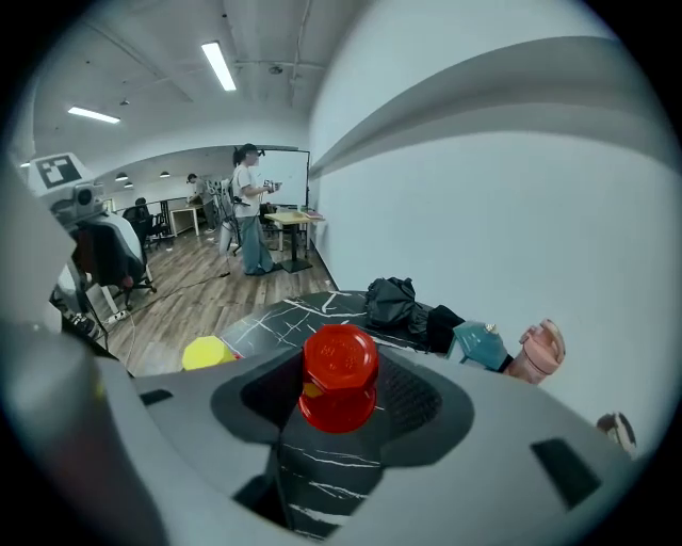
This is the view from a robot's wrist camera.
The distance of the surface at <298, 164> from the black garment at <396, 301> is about 2.74 m.
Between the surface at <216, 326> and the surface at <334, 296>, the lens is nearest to the surface at <334, 296>.
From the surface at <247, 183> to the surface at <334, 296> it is 1.71 m.
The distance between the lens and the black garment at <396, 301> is 0.40 m.
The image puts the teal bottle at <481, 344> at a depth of 0.14 m.
